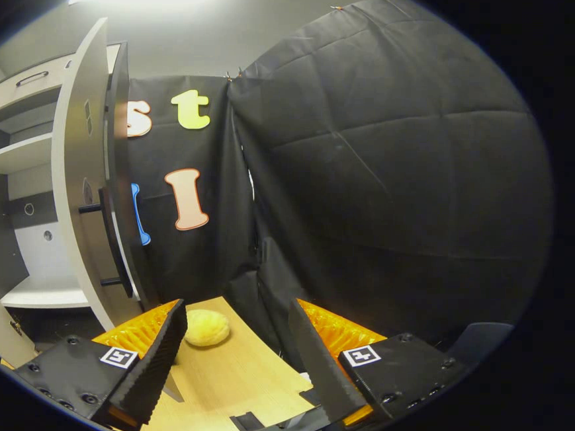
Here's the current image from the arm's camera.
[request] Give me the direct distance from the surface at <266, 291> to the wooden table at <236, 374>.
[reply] 589mm
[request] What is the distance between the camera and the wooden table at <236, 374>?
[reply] 448mm
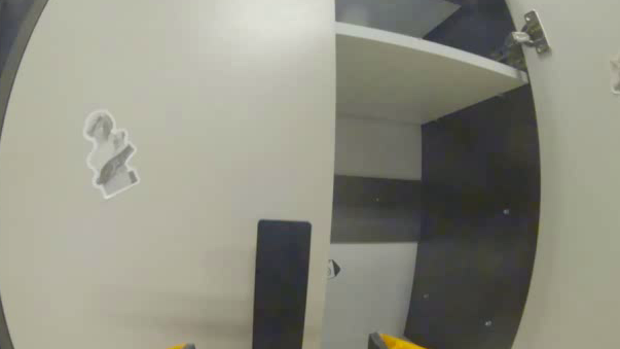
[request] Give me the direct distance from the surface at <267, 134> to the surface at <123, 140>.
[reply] 98mm
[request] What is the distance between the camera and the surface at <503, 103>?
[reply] 353mm
